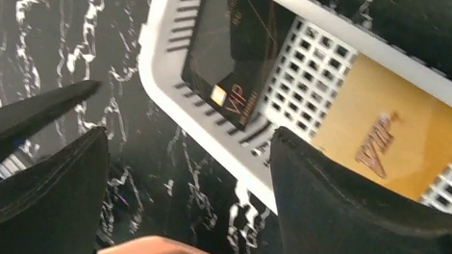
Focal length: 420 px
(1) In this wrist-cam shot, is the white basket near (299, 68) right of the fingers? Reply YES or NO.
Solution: YES
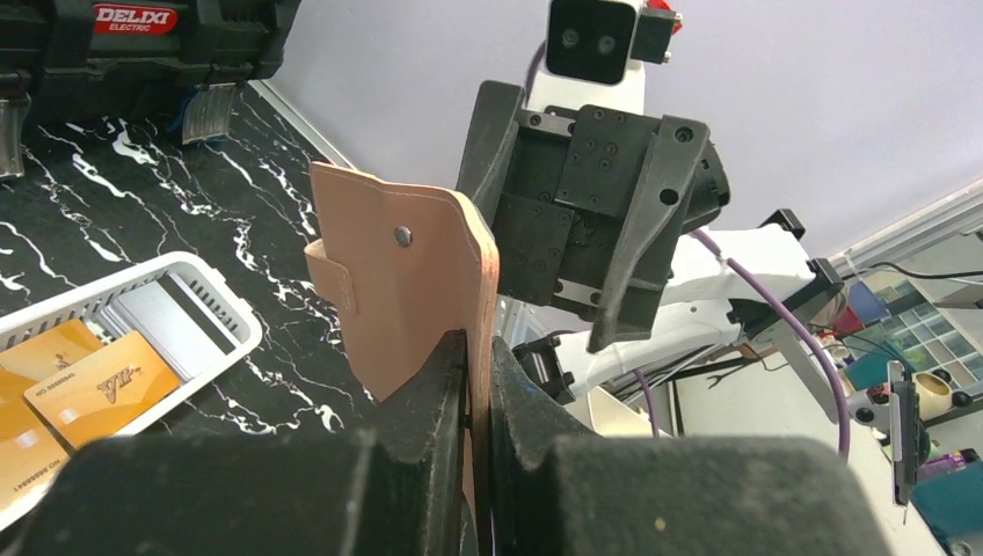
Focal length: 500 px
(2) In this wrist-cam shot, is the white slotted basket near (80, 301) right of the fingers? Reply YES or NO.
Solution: NO
